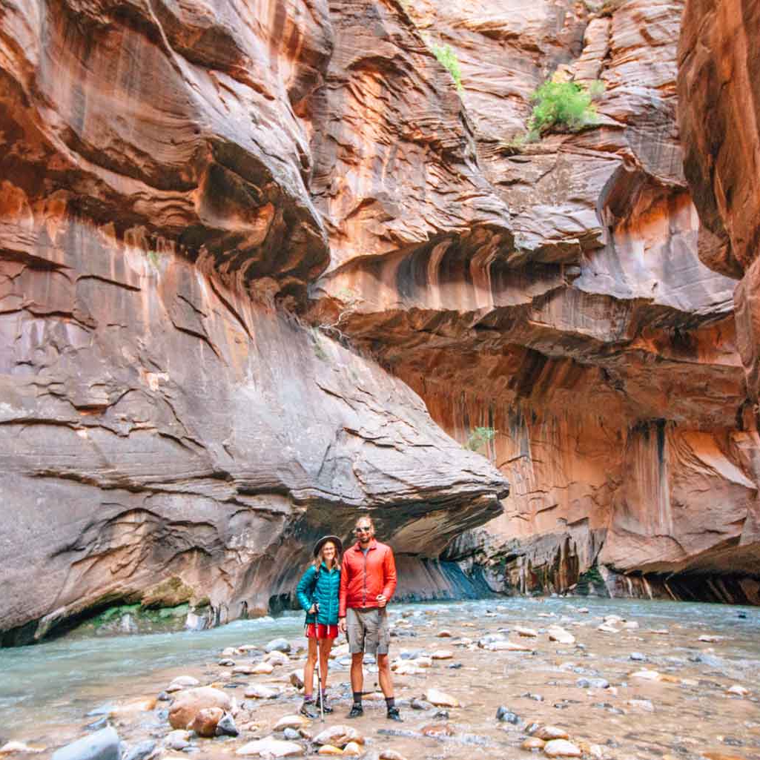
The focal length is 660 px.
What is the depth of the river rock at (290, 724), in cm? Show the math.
Edges: (273, 725), (309, 722)
True span ~ 19.9 cm
Span in the image = sqrt((309 - 273)**2 + (725 - 722)**2) = 36 px
Depth = focal length * true span / span in the image = 660 * 19.9 / 36 = 364.8 cm
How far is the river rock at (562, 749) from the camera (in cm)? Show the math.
Edges: (542, 749), (580, 749)
True span ~ 18.3 cm
Span in the image = 580 - 542 = 38 px
Depth = focal length * true span / span in the image = 660 * 18.3 / 38 = 317.8 cm
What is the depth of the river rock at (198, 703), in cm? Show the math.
Edges: (168, 722), (230, 696)
True span ~ 38.3 cm
Span in the image = sqrt((230 - 168)**2 + (722 - 696)**2) = 67 px
Depth = focal length * true span / span in the image = 660 * 38.3 / 67 = 377.3 cm
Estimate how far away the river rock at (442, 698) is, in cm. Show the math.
Edges: (424, 693), (459, 707)
True span ~ 24.4 cm
Span in the image = sqrt((459 - 424)**2 + (707 - 693)**2) = 38 px
Depth = focal length * true span / span in the image = 660 * 24.4 / 38 = 423.8 cm
